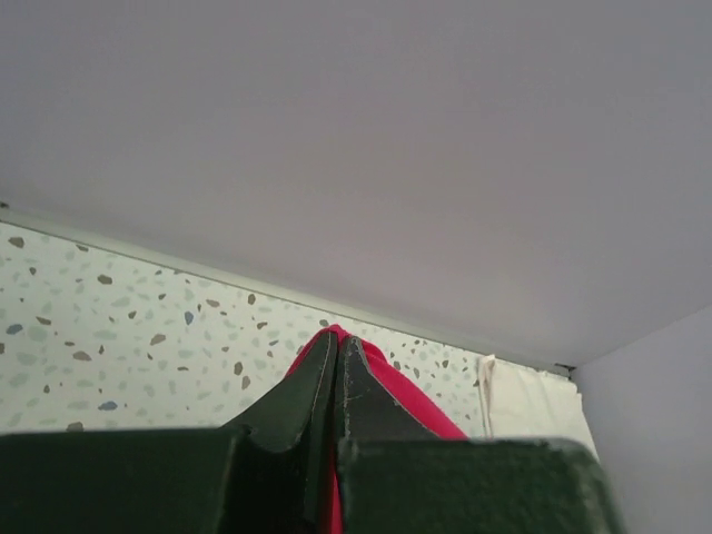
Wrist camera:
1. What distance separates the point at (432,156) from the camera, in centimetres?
53.0 cm
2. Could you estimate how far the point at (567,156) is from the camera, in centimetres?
52.8 cm
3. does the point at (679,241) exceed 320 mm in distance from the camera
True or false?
true
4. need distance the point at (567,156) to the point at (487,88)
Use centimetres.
14.8 cm
